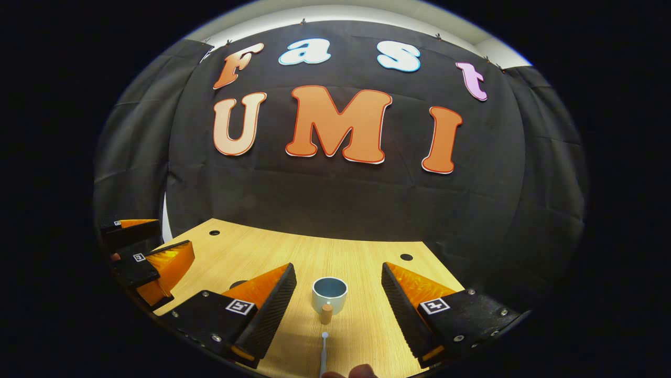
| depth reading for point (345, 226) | 68.0 centimeters. |
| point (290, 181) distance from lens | 62.0 centimeters. |
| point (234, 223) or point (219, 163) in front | Point (219, 163). |
